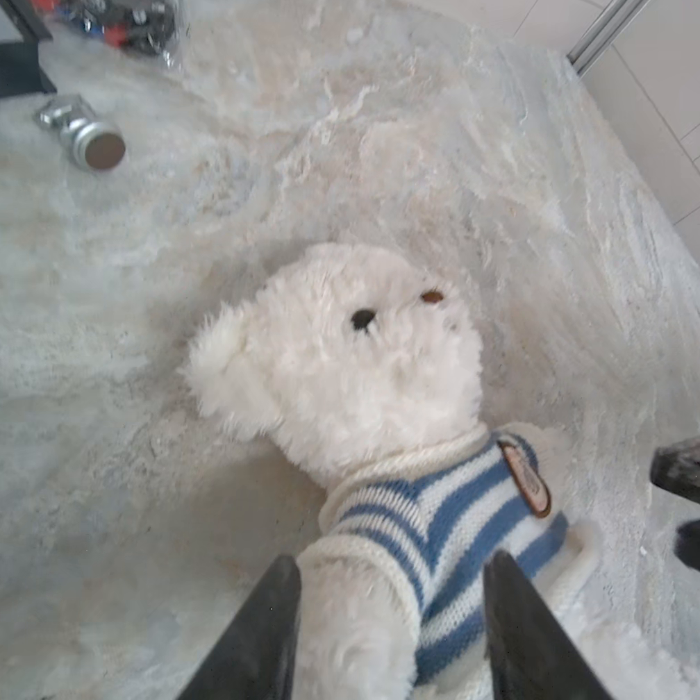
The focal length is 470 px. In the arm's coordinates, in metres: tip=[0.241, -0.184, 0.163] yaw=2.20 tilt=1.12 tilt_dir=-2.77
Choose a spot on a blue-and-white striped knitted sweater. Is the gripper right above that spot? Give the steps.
Blue-and-white striped knitted sweater: pixel (425, 513)
Going straight down, the gripper lands at: (221, 620)
Offset right in the picture ~ 0.057 m
Offset up in the picture ~ 0.031 m
Picture right, in the arm's axes = (cos(yaw), sin(yaw)) = (cos(2.20), sin(2.20)) = (-0.589, 0.808)
Picture up, in the arm's axes = (-sin(yaw), cos(yaw)) = (-0.808, -0.589)
Move = offset right * picture right + offset up * picture up = 0.057 * (-0.589, 0.808) + 0.031 * (-0.808, -0.589) = (-0.059, 0.028) m
Target = tip + move = (0.241, -0.184) + (-0.059, 0.028) = (0.182, -0.156) m
Distance to move = sqrt((-0.059)**2 + 0.028**2) = 0.065 m
Lined up (within 0.02 m)? 0.065 >= 0.02, so no
